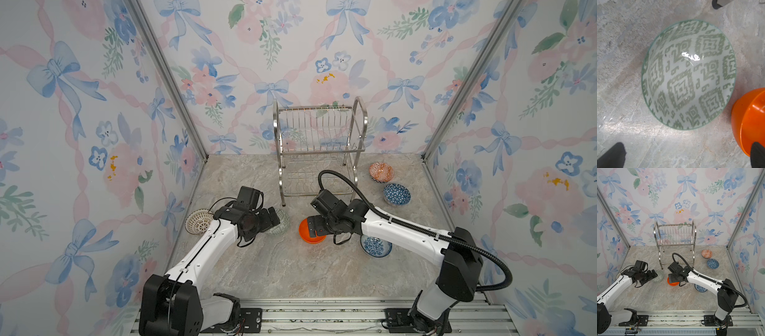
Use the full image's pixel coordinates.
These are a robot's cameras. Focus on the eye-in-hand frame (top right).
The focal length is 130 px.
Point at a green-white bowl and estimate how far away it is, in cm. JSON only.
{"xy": [689, 76], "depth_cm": 20.2}
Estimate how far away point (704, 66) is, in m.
0.201
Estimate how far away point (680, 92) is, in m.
0.195
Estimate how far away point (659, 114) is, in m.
0.142
